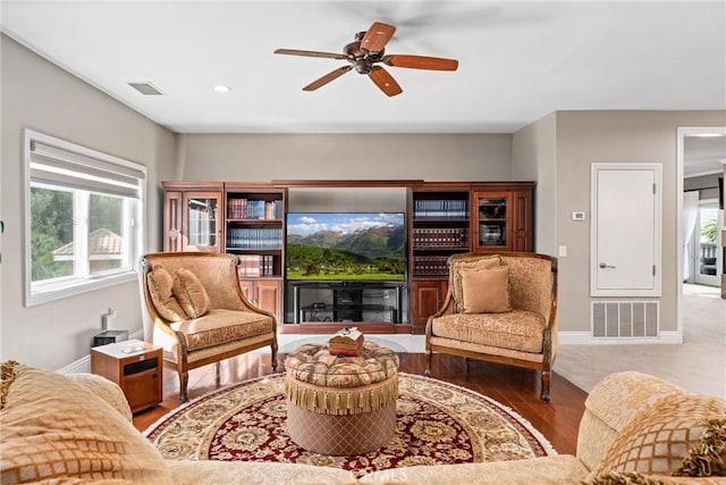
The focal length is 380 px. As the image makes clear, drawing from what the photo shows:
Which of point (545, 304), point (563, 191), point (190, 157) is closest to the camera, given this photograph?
point (545, 304)

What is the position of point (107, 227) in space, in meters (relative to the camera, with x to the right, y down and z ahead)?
(-2.75, -0.16, 4.06)

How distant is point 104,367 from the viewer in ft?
8.40

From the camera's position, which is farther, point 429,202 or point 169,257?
point 429,202

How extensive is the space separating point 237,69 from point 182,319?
7.01 feet

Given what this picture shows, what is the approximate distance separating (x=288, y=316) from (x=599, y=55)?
14.2 ft

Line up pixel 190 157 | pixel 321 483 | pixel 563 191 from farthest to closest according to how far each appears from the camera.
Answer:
pixel 190 157 → pixel 563 191 → pixel 321 483

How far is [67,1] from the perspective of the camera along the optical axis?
2.25 meters

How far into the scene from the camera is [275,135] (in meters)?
5.32

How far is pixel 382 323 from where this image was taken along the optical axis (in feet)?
15.9

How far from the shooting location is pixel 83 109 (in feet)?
11.2

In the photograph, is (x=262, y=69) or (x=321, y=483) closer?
(x=321, y=483)

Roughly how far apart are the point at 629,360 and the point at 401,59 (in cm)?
363

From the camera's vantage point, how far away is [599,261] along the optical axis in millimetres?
4320

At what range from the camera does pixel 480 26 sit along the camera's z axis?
8.26ft

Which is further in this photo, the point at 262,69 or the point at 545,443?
the point at 262,69

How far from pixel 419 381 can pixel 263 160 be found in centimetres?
367

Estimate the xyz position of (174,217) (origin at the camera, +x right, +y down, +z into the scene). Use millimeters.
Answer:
(-2438, -322, 4867)

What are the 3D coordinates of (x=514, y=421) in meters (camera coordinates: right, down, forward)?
(1.00, 1.19, 2.50)

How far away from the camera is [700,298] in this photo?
733 cm

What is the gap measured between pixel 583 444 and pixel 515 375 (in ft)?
7.40

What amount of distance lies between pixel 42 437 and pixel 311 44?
2773 mm

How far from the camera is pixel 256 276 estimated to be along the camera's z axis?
16.2 ft
